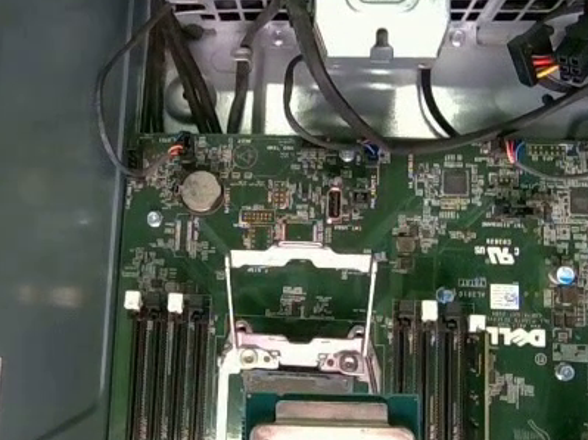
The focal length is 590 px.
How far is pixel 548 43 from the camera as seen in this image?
0.211 m

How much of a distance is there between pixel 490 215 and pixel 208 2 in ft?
0.465

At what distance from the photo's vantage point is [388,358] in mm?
240

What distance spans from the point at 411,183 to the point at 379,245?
0.029 metres

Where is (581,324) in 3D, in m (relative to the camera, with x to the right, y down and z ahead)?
(0.114, 0.042, 0.242)

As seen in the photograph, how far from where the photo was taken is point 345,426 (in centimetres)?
15.3

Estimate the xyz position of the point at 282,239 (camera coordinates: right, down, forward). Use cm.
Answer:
(-0.5, 0.8, 24.2)

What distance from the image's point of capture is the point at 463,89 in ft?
0.877

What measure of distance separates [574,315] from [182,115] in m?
0.183

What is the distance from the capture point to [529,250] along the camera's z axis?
9.57 inches

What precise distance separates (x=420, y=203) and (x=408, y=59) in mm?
77

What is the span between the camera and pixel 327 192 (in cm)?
24.2

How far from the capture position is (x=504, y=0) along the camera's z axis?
222mm

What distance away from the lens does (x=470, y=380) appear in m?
0.240

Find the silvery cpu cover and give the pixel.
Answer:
(301,353)
